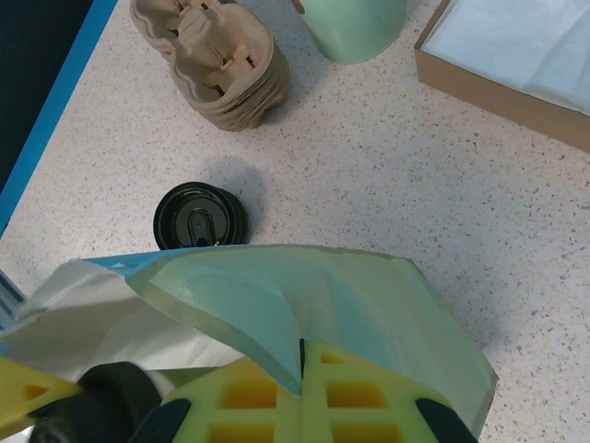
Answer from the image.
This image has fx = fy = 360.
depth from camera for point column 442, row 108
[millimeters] About 354 millimeters.
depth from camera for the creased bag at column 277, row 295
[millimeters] About 94 millimeters.
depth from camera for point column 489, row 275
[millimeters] About 313 millimeters.
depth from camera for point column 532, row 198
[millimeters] About 310 millimeters.
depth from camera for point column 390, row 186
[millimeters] About 361 millimeters.
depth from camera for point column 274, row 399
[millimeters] About 71 millimeters.
